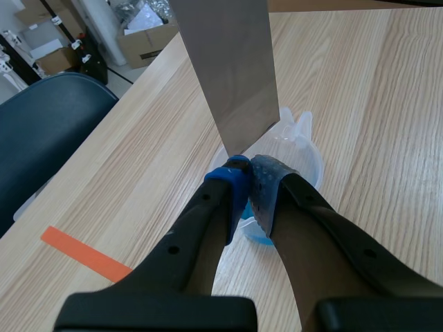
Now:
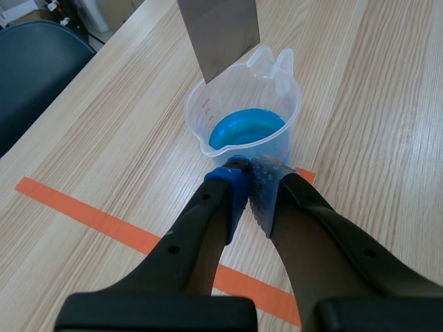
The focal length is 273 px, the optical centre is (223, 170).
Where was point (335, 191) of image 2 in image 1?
hidden
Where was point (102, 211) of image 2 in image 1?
[124, 265]
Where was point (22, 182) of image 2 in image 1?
[47, 231]
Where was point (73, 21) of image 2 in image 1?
[93, 57]
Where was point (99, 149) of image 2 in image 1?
[121, 198]
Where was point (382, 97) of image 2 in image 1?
[402, 149]
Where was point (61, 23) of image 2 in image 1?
[83, 59]
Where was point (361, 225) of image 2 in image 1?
hidden
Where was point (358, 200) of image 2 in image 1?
hidden
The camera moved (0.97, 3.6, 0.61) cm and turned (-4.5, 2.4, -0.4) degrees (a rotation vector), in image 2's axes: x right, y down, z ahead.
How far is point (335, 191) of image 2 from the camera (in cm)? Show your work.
Match in image 1: hidden, so can't triangulate
Depth: about 25.2 cm
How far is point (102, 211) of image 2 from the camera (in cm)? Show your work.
Match in image 1: (124, 265)
Lens distortion: small
Without the rotation = (124, 265) rotated by (4.5, -2.4, 0.4) degrees = (113, 242)
Parallax in y = 242 - 211 = 31 px
Pixels from centre = 242 - 170 = 72 px
Depth = (focal length * move down - pixels from centre * move ahead) / parallax = (273 * 3.6 - 72 * 0.61) / 31 = (982.8 - 43.92) / 31 = 938.88 / 31 = 30.3 cm
